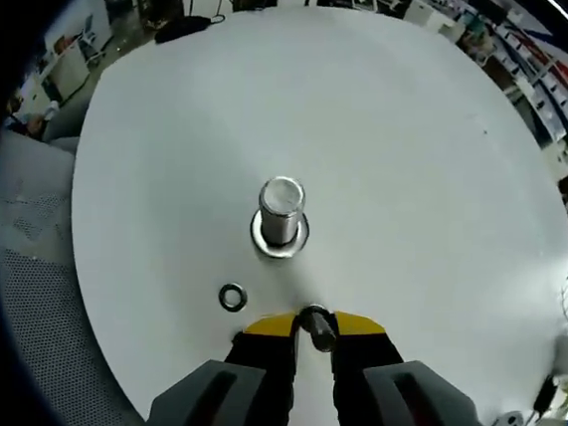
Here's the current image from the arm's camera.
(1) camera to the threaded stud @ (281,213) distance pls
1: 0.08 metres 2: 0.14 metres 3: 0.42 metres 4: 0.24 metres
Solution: 1
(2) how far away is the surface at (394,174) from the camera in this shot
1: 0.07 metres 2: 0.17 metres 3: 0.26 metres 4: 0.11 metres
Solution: 2
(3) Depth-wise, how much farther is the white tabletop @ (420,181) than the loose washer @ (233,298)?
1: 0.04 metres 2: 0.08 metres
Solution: 1
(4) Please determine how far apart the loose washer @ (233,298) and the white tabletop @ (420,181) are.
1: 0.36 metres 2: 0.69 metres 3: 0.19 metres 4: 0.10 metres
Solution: 3
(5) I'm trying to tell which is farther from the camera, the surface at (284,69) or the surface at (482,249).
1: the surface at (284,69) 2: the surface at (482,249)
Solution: 1
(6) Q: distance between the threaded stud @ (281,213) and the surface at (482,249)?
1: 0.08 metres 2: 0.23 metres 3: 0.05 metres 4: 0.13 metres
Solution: 2
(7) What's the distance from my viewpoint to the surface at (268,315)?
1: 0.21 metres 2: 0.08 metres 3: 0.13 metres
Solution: 3
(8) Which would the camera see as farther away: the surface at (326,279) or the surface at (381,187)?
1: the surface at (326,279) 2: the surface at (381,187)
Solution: 2
